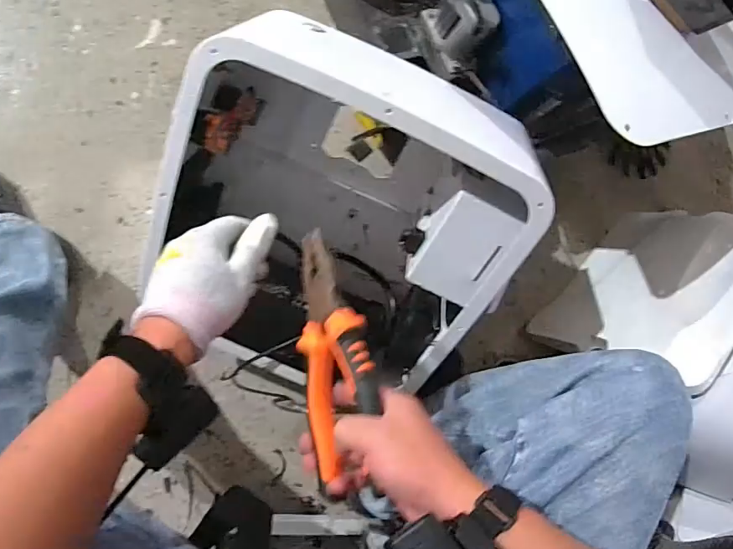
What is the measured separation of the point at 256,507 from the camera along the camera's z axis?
43.2cm

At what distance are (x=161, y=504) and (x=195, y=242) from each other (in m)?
0.532

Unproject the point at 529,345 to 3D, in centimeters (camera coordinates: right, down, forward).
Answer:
(27.0, 11.6, 82.5)

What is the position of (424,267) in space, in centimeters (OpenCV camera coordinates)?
(5.9, -0.8, 53.3)

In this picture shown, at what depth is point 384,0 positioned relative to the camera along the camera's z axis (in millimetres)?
628

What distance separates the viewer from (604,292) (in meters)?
0.706

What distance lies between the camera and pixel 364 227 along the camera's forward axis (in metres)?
0.677

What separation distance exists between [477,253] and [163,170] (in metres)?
0.321

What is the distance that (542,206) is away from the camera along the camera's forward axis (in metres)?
0.449

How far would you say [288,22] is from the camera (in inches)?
19.31

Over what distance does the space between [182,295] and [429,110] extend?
265mm

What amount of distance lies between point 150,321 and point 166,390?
0.048 meters

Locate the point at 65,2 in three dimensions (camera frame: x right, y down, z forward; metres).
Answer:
(-0.509, -0.479, 0.692)

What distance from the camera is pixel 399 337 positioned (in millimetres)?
683

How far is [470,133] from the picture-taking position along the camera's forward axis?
0.439 metres

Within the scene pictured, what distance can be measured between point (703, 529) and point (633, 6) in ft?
1.949

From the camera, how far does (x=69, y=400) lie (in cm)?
25.8

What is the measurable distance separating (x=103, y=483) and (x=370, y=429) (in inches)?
6.75
